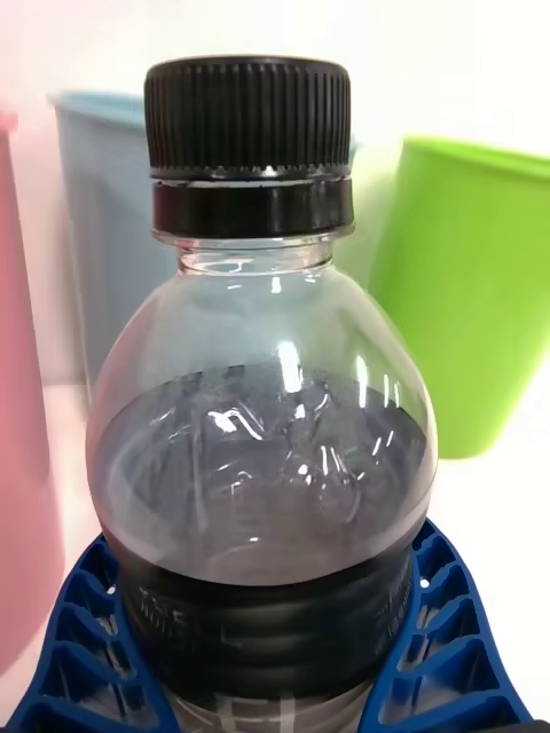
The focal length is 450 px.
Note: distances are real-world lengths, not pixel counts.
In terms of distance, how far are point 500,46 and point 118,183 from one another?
1.194 ft

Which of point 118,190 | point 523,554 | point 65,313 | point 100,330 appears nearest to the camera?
point 118,190

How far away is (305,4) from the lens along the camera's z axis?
30.3 centimetres

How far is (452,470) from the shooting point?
0.376 metres

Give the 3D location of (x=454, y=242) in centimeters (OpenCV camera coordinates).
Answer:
(12.0, -8.4, 29.8)

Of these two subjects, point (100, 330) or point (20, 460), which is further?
point (100, 330)

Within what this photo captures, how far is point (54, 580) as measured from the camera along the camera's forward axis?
0.753 ft

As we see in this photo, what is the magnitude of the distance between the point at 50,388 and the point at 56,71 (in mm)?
243

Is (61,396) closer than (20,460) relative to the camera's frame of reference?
No

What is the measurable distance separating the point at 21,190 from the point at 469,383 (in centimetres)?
34.9

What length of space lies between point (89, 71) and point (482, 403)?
0.362 metres

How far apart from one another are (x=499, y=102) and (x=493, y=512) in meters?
0.357

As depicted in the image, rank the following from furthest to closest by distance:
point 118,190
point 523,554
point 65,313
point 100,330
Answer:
point 65,313 > point 523,554 > point 100,330 > point 118,190

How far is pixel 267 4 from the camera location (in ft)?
0.969

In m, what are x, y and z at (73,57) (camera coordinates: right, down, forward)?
(-0.122, -0.191, 0.274)

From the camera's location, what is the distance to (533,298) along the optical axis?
305mm

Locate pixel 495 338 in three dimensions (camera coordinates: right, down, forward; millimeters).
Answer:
(160, -22, 322)

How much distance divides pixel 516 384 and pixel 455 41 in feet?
0.913

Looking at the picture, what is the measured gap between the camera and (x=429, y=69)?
14.18 inches

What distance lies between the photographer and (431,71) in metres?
0.362

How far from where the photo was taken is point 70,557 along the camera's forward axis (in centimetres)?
26.0

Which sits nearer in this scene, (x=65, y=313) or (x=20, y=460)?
(x=20, y=460)

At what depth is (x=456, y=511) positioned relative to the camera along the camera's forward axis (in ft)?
1.104
